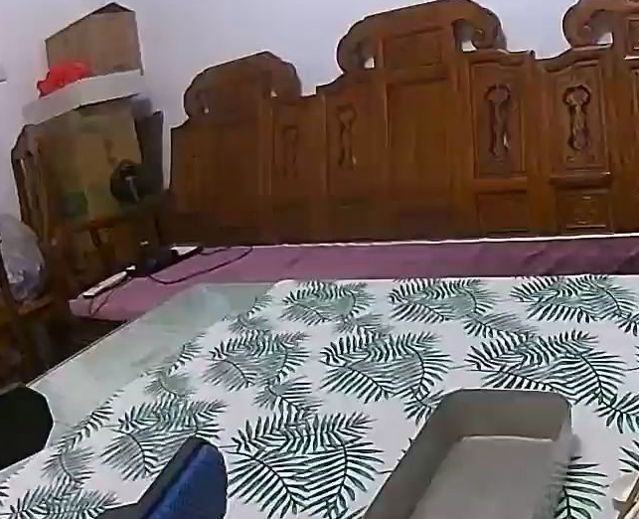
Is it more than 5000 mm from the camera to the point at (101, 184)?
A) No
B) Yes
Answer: A
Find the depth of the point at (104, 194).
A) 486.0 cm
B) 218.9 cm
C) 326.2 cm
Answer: B
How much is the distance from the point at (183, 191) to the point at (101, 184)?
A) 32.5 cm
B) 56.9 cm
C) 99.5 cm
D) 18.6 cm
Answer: A
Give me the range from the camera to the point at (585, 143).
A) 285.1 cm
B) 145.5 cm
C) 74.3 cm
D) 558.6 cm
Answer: B
